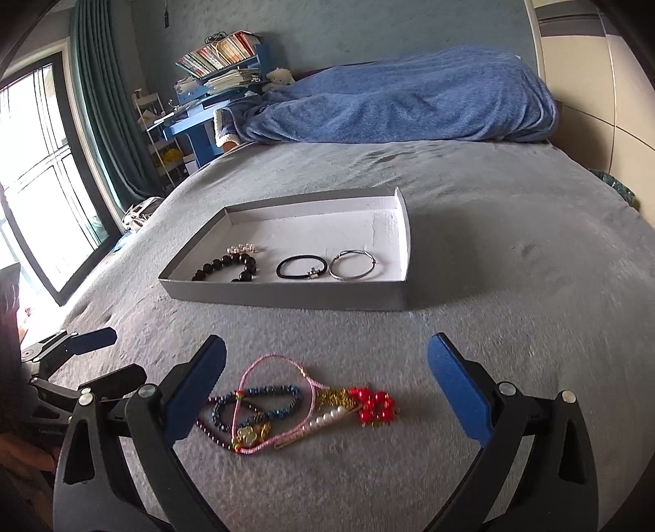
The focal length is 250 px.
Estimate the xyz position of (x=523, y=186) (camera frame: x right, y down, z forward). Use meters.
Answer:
(0.386, -0.159, 0.357)

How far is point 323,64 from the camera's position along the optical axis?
125.5cm

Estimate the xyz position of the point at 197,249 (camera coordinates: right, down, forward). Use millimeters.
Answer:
(-190, -29, 345)

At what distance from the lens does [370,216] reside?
1.134 ft

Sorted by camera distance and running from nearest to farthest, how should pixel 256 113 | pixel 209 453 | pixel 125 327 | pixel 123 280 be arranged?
pixel 209 453 → pixel 125 327 → pixel 123 280 → pixel 256 113

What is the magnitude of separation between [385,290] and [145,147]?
2.291 m

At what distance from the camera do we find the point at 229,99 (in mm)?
1133

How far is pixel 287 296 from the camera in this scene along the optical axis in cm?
23.0

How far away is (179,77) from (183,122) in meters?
0.628

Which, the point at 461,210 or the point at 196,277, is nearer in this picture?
the point at 196,277

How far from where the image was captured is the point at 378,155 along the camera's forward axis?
1.945ft

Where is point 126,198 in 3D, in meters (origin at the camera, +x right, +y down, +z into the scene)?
(-1.538, -0.545, 1.459)

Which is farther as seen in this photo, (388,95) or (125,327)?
(388,95)

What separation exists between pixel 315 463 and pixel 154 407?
0.119 meters

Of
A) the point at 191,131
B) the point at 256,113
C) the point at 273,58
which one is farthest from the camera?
the point at 191,131

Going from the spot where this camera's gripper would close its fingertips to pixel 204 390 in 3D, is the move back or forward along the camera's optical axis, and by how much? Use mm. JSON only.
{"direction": "back", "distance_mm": 46}

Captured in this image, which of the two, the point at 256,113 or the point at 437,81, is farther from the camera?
the point at 256,113

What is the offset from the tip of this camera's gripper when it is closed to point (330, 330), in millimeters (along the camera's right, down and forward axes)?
(4, 17, 86)

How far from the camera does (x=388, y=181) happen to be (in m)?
0.444

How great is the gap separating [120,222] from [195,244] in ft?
6.361

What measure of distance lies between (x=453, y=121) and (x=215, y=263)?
82.4 cm

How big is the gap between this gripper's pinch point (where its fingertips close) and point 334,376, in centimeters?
6.9

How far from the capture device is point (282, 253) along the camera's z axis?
32.0 cm

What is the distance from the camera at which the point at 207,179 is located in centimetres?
68.2

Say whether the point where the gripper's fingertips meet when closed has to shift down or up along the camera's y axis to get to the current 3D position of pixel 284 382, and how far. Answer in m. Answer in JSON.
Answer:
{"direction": "down", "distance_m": 0.054}

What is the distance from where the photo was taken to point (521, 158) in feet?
1.567

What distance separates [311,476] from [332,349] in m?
0.104
